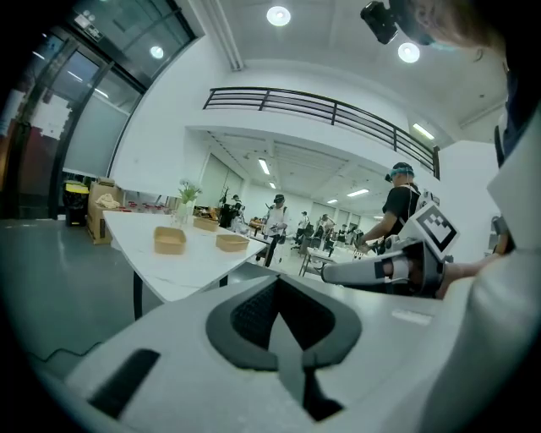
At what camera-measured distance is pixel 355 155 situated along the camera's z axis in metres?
1.974

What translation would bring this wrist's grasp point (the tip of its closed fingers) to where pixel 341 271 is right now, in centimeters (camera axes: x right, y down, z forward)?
(7.3, 1.8, 2.8)

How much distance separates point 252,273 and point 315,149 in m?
2.497

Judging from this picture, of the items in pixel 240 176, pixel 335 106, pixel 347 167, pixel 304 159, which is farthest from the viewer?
pixel 240 176

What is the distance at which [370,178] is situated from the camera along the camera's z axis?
2966 mm

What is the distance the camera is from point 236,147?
3779 mm

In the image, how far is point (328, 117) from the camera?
2148 millimetres

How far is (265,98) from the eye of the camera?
2.309 metres

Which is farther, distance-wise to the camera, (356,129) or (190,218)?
(356,129)

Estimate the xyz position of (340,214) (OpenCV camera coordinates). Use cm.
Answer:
(289.5, 4.6, 527.3)

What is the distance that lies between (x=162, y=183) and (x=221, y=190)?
9.434 ft

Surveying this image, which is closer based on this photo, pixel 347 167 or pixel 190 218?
pixel 190 218

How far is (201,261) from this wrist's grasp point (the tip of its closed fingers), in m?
0.391

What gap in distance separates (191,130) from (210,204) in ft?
8.804

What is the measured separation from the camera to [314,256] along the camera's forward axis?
81.94 inches

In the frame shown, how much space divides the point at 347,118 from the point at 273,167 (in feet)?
9.326

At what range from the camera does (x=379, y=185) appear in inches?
125.18

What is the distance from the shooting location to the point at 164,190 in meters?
2.397

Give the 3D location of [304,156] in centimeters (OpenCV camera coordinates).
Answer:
(81.7, -153.4, 324.8)

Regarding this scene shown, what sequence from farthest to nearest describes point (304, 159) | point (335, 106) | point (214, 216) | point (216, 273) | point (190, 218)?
point (214, 216)
point (304, 159)
point (335, 106)
point (190, 218)
point (216, 273)

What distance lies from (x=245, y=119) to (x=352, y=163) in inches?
95.14

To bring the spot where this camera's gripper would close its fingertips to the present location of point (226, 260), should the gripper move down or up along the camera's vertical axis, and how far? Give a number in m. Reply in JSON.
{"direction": "down", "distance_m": 0.128}

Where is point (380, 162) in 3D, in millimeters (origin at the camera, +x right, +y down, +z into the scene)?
(1992, -951, 1896)

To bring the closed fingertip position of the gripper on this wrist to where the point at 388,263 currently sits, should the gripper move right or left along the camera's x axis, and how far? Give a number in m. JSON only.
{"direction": "right", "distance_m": 0.122}

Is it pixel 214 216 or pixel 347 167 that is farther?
pixel 214 216

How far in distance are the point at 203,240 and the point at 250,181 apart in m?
5.273

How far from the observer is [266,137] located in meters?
2.398
